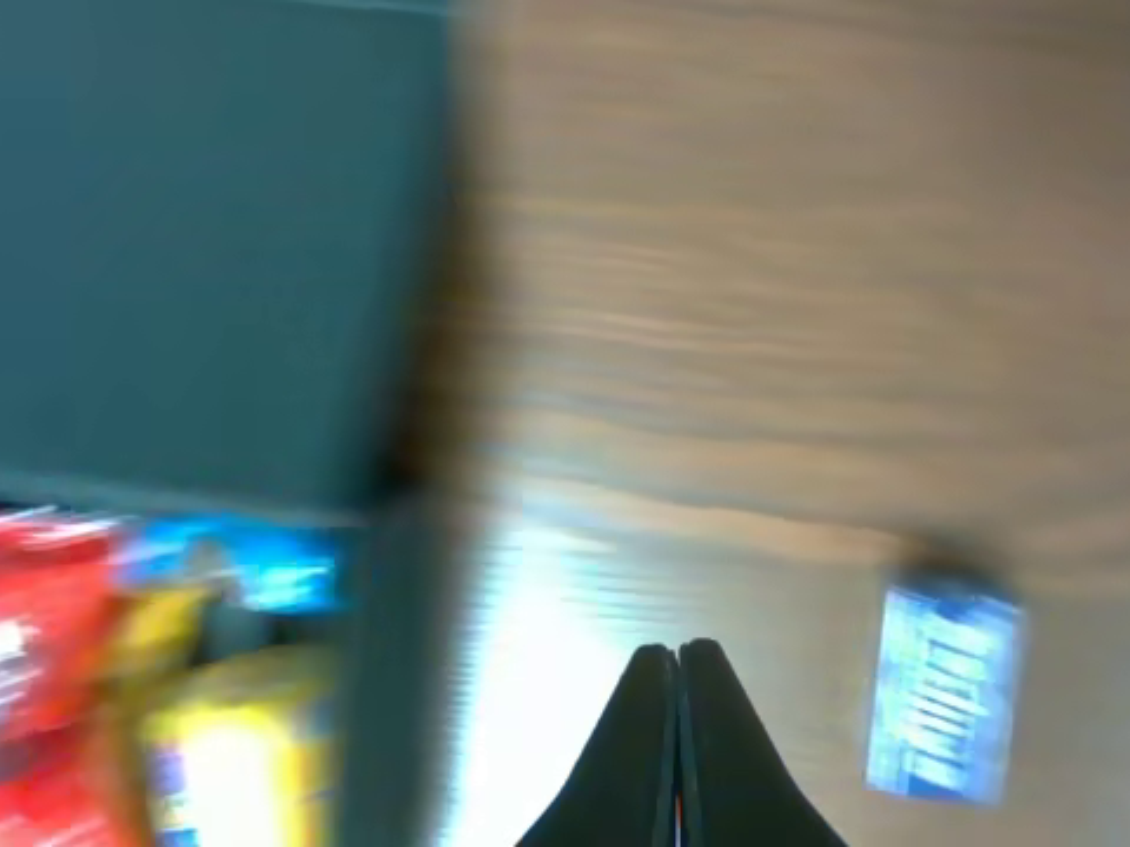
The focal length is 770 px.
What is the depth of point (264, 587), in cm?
25.0
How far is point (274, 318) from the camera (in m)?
0.226
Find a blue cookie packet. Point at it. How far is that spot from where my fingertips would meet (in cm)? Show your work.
Where the fingertips would meet: pixel (664, 700), depth: about 9.5 cm
Blue cookie packet: pixel (952, 622), depth: about 26.8 cm
Ahead = object depth - fingertip depth = 26.8 - 9.5 = 17.3 cm
Right of the fingertips: about 10.1 cm
Down from the fingertips: about 3.6 cm
Straight-line distance = sqrt(ahead^2 + right^2 + down^2) = sqrt(17.3^2 + 10.1^2 + 3.6^2) = 20.4 cm
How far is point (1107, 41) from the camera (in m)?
0.255
